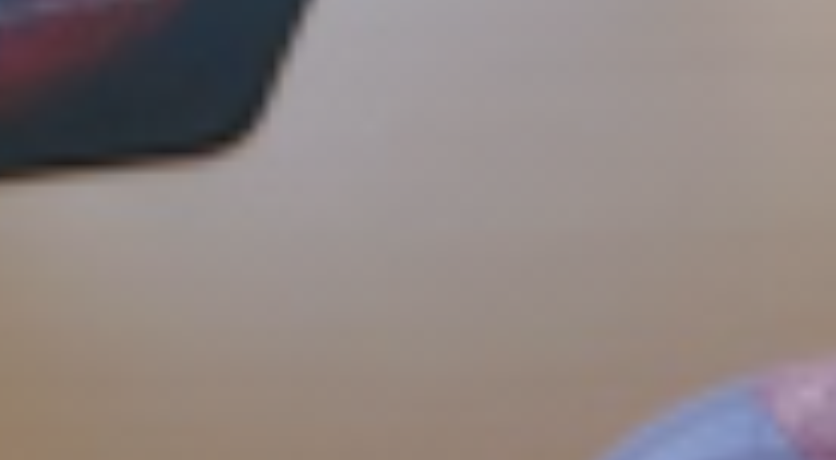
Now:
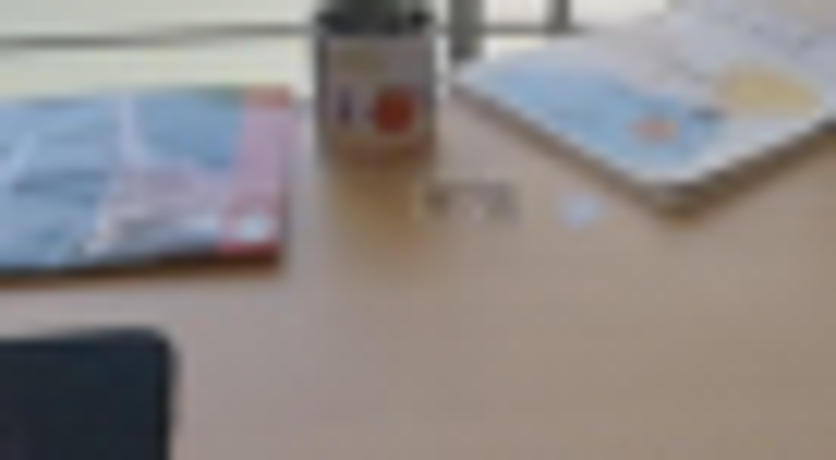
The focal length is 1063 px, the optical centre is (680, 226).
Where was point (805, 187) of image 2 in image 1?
out of view
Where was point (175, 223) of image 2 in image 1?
out of view
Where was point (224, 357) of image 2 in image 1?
out of view
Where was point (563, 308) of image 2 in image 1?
out of view
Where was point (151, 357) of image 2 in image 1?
out of view
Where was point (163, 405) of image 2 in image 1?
out of view
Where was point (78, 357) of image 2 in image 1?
out of view
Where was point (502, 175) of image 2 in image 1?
out of view
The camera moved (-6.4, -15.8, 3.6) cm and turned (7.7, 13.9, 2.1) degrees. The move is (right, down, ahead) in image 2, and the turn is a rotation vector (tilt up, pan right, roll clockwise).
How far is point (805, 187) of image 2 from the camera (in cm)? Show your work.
Match in image 1: out of view, so can't triangulate
Estimated depth ~ 62.0 cm
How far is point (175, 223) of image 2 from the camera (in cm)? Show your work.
Match in image 1: out of view, so can't triangulate
Estimated depth ~ 51.0 cm
